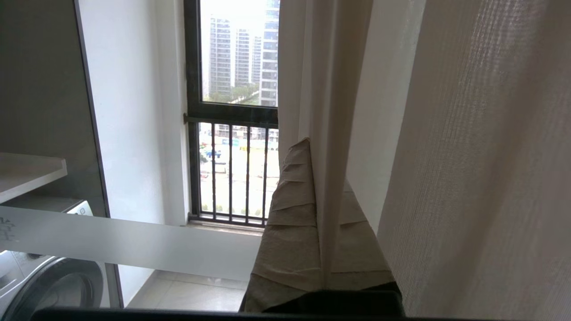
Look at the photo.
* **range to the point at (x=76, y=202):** 1.23m
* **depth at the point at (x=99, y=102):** 1.29m
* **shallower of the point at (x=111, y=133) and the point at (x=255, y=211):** The point at (x=111, y=133)
